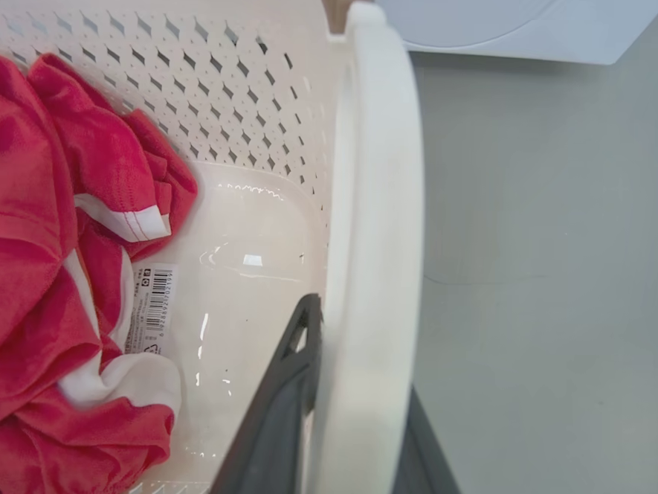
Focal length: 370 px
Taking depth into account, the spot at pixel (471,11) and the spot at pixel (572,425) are 216 millimetres apart.
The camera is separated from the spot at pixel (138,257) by 194 millimetres.
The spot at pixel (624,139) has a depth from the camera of 202 millimetres.
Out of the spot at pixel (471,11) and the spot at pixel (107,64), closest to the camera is the spot at pixel (107,64).
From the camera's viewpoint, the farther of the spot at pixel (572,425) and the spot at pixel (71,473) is the spot at pixel (572,425).
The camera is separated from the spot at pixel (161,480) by 171 millimetres.
